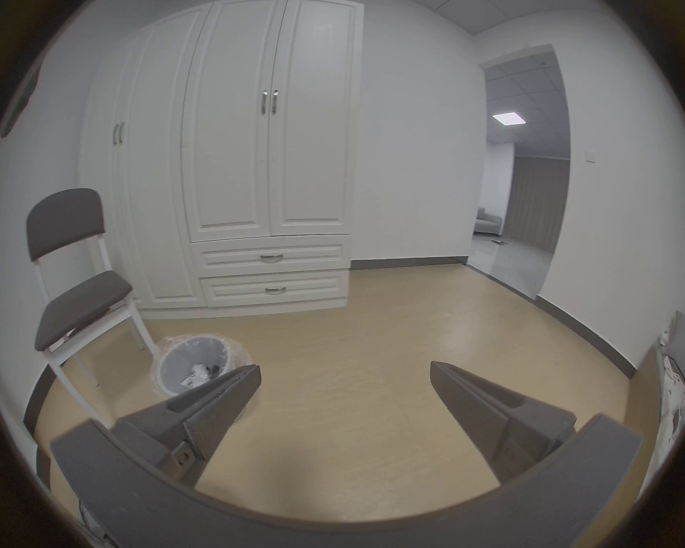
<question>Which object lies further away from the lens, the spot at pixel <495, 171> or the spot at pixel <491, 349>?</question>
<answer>the spot at pixel <495, 171></answer>
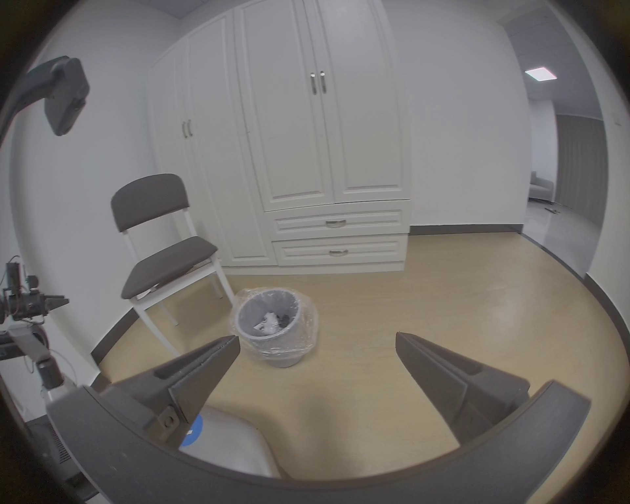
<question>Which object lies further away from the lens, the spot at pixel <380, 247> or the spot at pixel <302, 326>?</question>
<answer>the spot at pixel <380, 247></answer>
